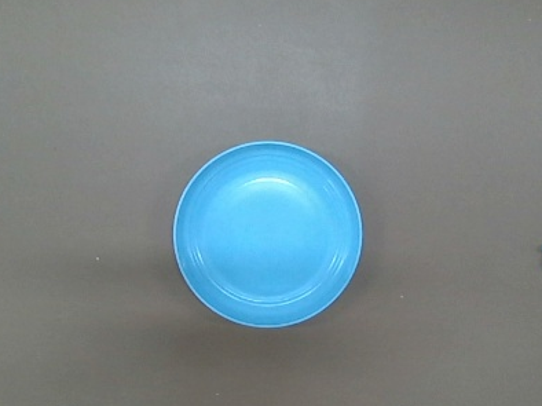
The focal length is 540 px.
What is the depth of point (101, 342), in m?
0.594
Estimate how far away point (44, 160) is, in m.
0.568
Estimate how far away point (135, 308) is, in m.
0.591
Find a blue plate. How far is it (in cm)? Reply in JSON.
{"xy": [268, 219], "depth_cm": 57.7}
